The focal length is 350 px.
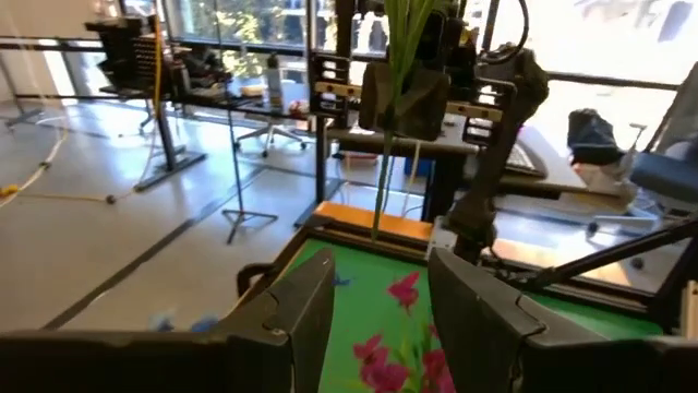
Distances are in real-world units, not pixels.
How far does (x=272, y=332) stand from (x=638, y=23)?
12.839 ft

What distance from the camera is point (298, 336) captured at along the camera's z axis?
0.061 m

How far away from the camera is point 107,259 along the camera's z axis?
2095 millimetres

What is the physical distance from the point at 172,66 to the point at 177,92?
16.0 cm

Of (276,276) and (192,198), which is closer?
(276,276)

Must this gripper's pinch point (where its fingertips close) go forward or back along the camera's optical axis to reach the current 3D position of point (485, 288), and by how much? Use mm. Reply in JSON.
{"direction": "back", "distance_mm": 35}

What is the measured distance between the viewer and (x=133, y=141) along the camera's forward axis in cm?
371.3

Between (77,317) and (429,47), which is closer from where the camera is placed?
(429,47)

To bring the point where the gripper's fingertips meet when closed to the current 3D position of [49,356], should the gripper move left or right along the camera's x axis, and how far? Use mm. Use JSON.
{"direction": "left", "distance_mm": 40}

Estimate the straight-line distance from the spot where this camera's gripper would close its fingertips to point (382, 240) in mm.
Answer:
742

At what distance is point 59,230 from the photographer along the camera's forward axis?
91.54 inches

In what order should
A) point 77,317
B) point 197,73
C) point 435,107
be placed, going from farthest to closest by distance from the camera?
point 197,73 > point 77,317 > point 435,107

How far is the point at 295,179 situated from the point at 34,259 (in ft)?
5.949

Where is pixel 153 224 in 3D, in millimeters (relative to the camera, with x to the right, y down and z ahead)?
(-1385, 169, 2440)

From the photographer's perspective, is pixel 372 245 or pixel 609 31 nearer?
pixel 372 245

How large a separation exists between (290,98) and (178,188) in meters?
1.377

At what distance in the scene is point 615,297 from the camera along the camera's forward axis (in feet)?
2.314

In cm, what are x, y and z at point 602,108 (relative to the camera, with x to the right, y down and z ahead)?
(224.1, -81.8, 313.7)

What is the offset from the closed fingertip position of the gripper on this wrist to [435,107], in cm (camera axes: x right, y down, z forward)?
(6.0, -9.6, 18.6)

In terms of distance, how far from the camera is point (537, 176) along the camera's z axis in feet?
3.433

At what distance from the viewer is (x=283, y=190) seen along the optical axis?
116.46 inches

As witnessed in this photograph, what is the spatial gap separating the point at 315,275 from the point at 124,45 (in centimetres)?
265.7

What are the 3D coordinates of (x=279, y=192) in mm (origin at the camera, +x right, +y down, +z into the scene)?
(-600, -60, 2917)

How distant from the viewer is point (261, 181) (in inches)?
121.36

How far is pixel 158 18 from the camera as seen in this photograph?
2.021 m

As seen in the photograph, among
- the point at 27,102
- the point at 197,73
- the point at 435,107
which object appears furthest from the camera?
the point at 27,102

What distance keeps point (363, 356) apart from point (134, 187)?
2955 mm
